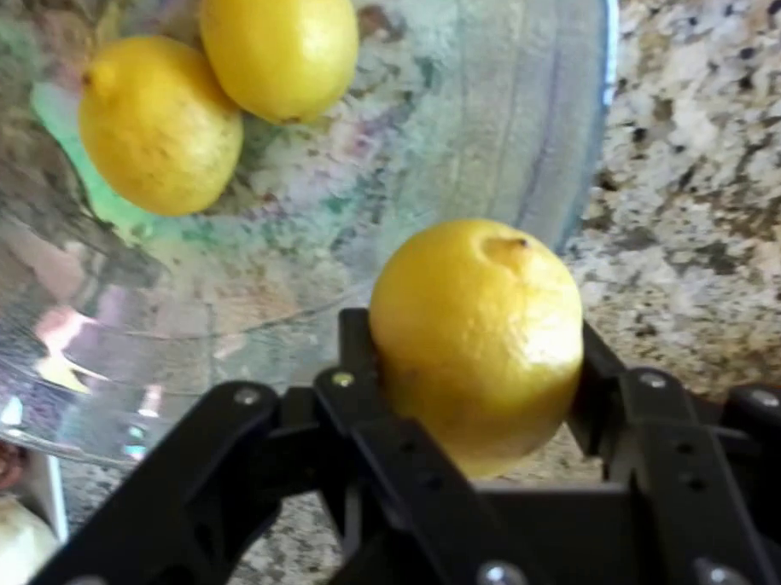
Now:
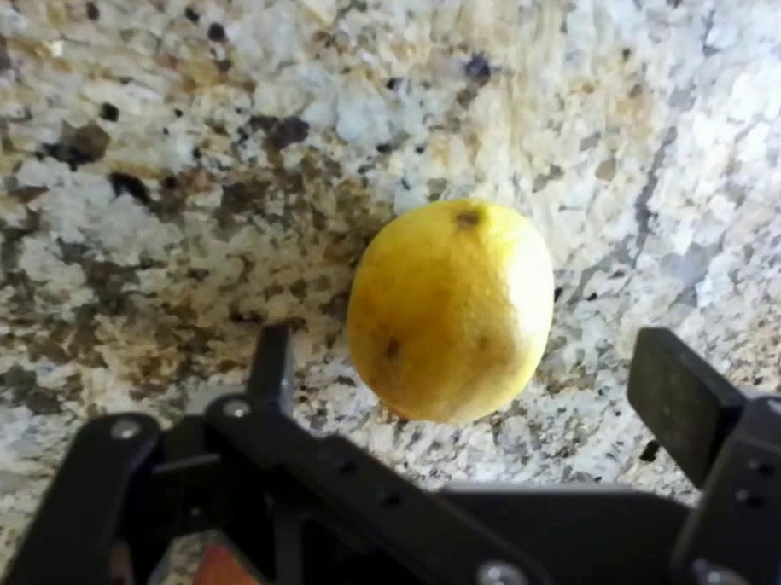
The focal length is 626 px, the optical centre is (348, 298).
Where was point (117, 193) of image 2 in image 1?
out of view
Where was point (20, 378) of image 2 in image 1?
[717, 248]
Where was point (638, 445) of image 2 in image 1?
out of view
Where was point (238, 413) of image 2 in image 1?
on the gripper
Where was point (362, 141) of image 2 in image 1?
out of view
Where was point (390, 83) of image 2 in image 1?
out of view
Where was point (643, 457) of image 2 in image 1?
out of view
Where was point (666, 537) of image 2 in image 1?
on the gripper
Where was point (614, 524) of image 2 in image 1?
on the gripper
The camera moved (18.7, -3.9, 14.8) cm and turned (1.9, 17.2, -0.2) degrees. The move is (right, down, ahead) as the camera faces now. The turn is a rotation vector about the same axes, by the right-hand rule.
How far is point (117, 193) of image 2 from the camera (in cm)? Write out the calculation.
Match in image 1: out of view, so can't triangulate
Depth by eye ≈ 18.1 cm
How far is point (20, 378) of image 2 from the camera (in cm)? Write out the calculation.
Match in image 1: (717, 248)
Lens distortion: small
Without the rotation = (717, 248) rotated by (-1.9, -17.2, 0.2) degrees = (496, 274)
Disparity in x = 496 − 20 = 476 px
Pixels from centre = 496 − 348 = 148 px
Depth = (focal length × move right − pixels from centre × move ahead) ÷ disparity = (626 × 18.7 − 148 × 14.8) ÷ 476 = (11706.2 − 2190.4) ÷ 476 = 9515.8 ÷ 476 = 20.0 cm
